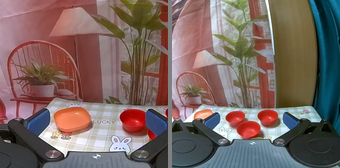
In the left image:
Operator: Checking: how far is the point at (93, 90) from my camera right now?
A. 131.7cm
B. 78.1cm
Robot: B
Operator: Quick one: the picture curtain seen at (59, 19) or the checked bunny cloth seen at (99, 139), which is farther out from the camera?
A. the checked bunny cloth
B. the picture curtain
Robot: B
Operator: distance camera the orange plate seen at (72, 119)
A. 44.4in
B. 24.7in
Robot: B
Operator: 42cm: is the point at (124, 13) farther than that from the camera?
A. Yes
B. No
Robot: A
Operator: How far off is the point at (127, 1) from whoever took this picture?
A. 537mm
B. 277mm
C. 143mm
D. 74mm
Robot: A
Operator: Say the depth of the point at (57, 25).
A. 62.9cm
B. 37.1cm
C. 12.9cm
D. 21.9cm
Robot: A
